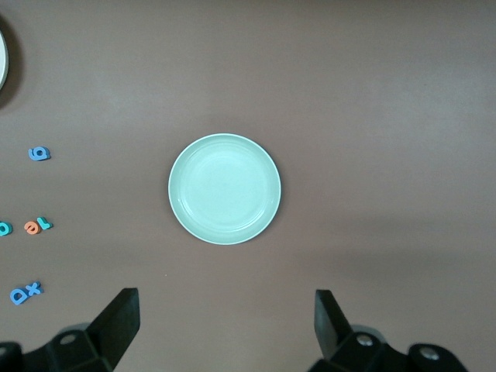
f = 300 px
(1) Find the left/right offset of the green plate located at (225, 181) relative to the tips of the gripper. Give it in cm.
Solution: Probably 3.0 cm left.
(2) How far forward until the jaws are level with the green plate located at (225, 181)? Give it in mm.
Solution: Around 386 mm to go.
